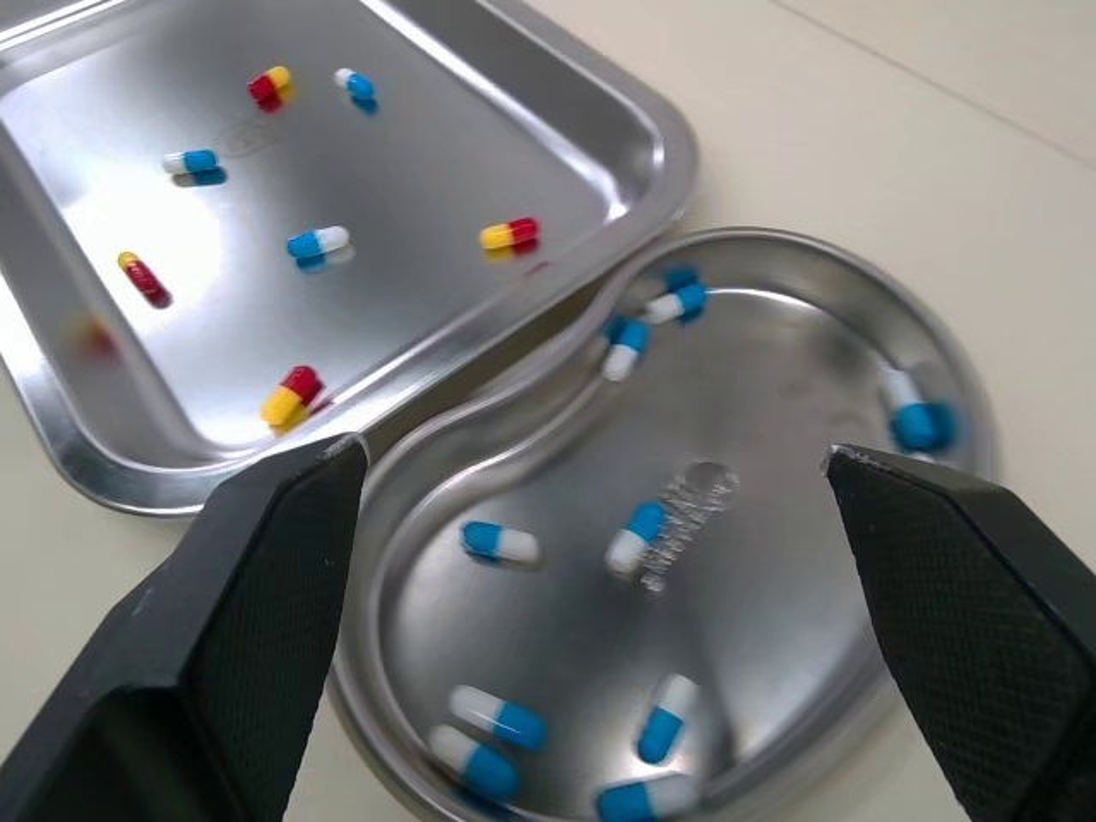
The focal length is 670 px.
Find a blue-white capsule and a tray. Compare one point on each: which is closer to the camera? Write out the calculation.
Blue-white capsule: at (675, 697), depth ≈ 15.7 cm
Tray: at (747, 389), depth ≈ 19.8 cm
Depths: 15.7 < 19.8
Closer: blue-white capsule
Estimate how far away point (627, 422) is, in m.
0.19
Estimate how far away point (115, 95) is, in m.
0.29
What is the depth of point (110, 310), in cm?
22.4
